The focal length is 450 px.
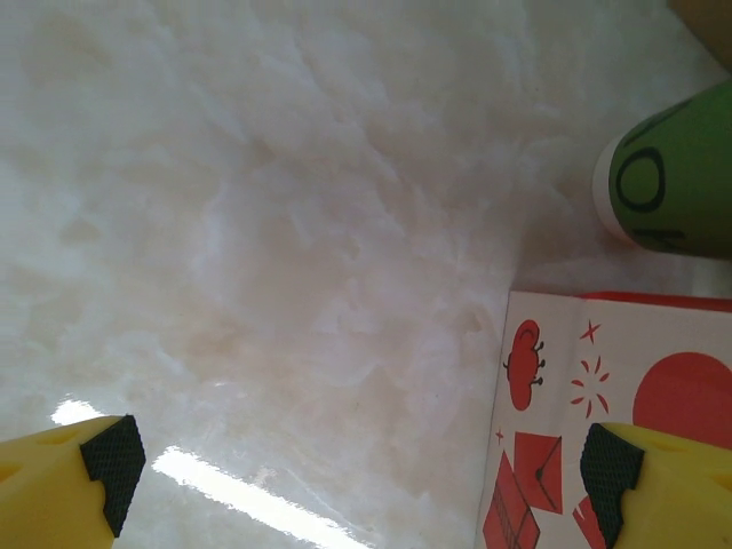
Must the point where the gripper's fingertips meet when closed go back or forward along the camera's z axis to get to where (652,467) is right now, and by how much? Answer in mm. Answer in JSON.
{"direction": "back", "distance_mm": 20}

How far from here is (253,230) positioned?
0.621ft

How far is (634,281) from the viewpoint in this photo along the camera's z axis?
0.230 meters

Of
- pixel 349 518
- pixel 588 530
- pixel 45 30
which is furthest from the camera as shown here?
pixel 349 518

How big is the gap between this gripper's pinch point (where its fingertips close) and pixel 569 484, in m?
0.094

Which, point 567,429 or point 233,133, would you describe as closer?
point 567,429

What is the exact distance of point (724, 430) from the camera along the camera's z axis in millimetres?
108

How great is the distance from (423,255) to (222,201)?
0.091m

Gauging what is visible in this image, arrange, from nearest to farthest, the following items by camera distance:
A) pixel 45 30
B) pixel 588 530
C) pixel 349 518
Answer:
pixel 588 530 → pixel 45 30 → pixel 349 518

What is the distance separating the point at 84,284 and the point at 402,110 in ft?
0.496

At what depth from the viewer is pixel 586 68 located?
0.218 m

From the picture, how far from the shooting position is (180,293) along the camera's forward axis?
0.604 feet

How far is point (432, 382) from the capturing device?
0.209m

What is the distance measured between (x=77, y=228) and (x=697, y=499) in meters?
0.201

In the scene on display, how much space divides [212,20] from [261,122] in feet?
0.148

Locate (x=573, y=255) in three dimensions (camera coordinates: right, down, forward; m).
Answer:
(0.106, -0.011, 0.222)

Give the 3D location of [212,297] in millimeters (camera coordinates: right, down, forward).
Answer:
(-61, 8, 187)

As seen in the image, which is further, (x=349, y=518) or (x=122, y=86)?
(x=349, y=518)

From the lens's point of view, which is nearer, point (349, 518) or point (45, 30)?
point (45, 30)

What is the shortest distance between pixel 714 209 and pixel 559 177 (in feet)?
0.231

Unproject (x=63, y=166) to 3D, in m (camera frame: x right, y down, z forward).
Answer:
(-0.115, -0.044, 0.173)

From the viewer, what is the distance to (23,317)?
173mm

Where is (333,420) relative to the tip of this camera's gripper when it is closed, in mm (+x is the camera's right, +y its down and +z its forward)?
(-12, 29, 106)

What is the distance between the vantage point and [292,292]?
19.4cm

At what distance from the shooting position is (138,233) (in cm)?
18.0

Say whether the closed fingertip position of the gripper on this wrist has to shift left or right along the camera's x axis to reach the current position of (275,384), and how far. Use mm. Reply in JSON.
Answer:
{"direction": "left", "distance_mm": 37}

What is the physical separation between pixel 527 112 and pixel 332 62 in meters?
0.095
